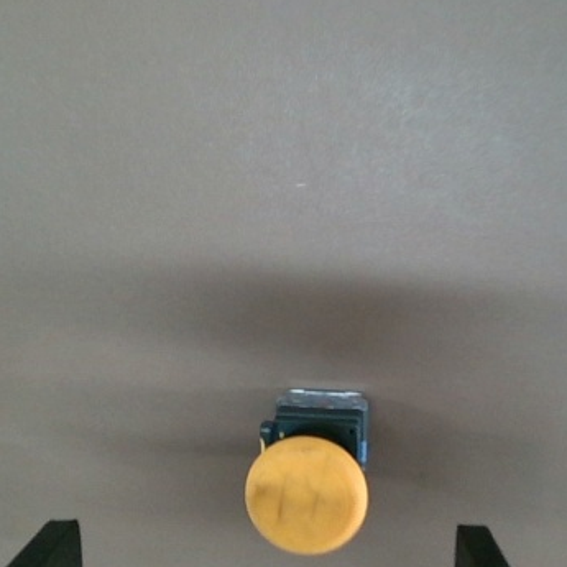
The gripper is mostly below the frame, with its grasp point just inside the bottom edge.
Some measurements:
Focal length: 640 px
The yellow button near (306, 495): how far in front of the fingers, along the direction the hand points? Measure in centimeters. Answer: 3.5 centimeters
